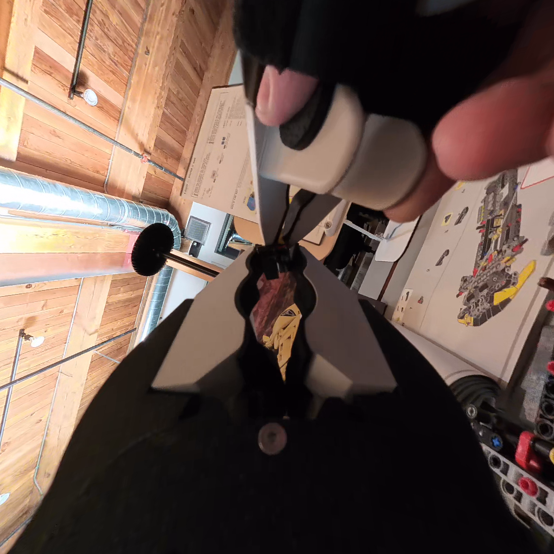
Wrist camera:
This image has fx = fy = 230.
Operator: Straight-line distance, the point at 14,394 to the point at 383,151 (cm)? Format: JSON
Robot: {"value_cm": 441.1}
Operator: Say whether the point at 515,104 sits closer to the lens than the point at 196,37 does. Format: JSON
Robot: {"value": true}
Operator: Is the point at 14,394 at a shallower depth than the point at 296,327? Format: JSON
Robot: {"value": false}
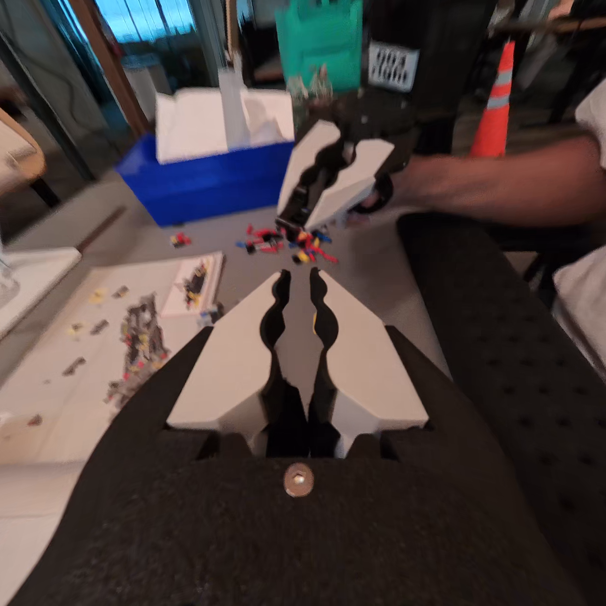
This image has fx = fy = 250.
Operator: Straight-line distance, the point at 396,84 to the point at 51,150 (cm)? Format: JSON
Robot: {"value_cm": 535.8}
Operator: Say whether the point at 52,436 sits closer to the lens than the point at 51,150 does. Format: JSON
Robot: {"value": true}
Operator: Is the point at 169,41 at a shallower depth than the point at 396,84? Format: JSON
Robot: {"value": false}
